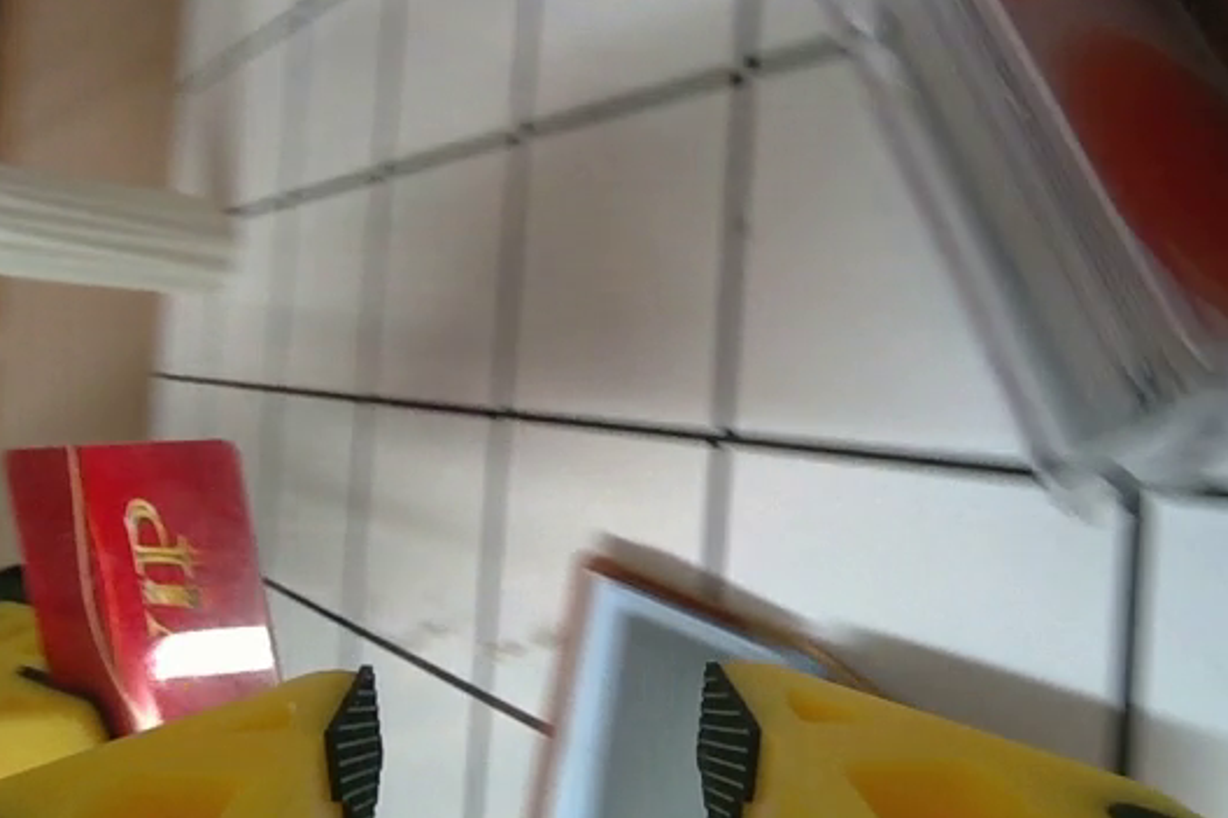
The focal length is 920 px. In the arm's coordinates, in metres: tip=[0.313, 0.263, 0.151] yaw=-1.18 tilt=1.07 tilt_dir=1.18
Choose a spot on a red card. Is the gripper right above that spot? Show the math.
Red card: at (147, 576)
Where the gripper would land: (1108, 634)
Gap right in the image: about -0.068 m
Gap up in the image: about 0.015 m
Image right, in the arm's axes = (cos(yaw), sin(yaw)) = (cos(-1.18), sin(-1.18)) = (0.381, -0.925)
Image up, in the arm's axes = (-sin(yaw), cos(yaw)) = (0.925, 0.381)
Move = gap right * image right + gap up * image up = -0.068 * (0.381, -0.925) + 0.015 * (0.925, 0.381) = (-0.012, 0.069) m
Goal = tip + move = (0.313, 0.263) + (-0.012, 0.069) = (0.301, 0.332) m
Distance to move = sqrt((-0.012)^2 + 0.069^2) = 0.070 m
Lined up (within 0.02 m)? 0.070 >= 0.02, so no
